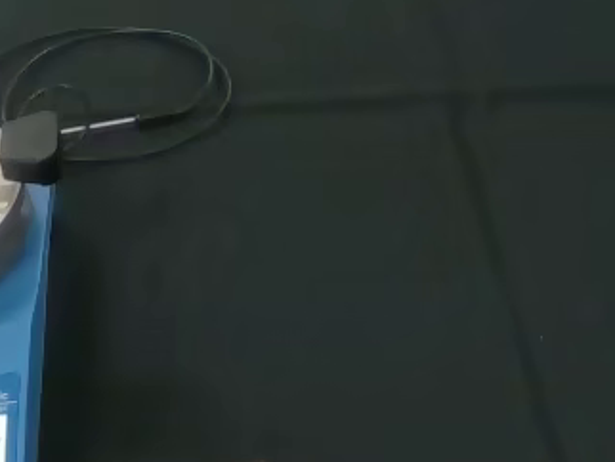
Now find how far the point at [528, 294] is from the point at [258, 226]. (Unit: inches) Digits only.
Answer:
6.4
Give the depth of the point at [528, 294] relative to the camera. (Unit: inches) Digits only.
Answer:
26.2
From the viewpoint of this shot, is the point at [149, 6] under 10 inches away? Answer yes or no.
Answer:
no
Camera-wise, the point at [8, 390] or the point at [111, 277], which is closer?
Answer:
point at [8, 390]
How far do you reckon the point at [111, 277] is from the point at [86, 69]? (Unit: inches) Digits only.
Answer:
8.0
